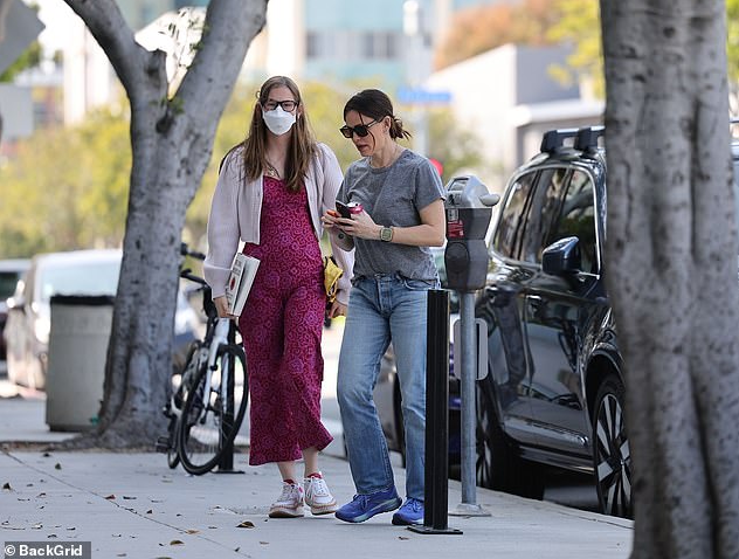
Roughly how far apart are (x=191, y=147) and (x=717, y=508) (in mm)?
14565

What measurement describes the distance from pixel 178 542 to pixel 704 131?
4.29m

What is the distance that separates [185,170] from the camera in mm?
25734

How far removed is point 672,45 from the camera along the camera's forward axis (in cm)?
1131

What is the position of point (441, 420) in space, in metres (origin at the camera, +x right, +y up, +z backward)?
(0.29, -0.57, -15.65)

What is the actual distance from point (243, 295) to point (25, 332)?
2730 centimetres

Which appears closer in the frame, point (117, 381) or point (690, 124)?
point (690, 124)

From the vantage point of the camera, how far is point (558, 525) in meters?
16.9

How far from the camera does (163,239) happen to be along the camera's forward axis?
25672 millimetres

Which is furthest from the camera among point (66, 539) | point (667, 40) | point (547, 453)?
point (547, 453)

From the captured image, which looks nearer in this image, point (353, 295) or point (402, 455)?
point (353, 295)

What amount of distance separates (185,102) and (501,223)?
146 inches

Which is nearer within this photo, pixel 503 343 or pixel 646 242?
pixel 646 242

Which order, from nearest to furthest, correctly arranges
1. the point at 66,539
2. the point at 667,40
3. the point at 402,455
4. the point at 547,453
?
the point at 667,40
the point at 66,539
the point at 547,453
the point at 402,455

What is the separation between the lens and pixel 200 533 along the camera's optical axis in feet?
51.7

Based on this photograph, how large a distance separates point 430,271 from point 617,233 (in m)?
5.05

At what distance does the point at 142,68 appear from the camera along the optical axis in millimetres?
25766

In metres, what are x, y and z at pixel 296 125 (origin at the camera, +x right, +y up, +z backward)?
(-0.34, 0.71, -17.77)

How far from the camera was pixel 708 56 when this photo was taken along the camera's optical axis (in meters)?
11.4

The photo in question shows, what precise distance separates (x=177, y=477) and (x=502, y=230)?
251 cm

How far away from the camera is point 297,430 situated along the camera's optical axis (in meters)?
17.4

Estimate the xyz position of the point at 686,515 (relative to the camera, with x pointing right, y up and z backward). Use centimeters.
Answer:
(93, -69, -1135)

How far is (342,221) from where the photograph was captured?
16156mm
